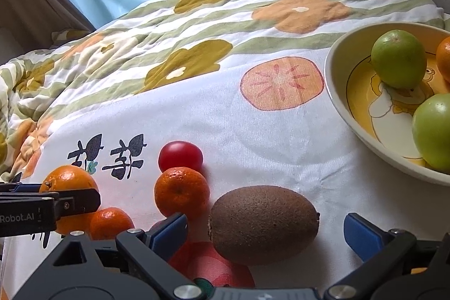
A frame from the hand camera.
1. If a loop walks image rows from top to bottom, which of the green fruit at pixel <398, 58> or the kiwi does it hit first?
the green fruit
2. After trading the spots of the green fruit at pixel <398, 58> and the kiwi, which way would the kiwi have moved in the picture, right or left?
right
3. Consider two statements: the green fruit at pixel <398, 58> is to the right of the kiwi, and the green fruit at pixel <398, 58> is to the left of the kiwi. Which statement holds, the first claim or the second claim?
the first claim
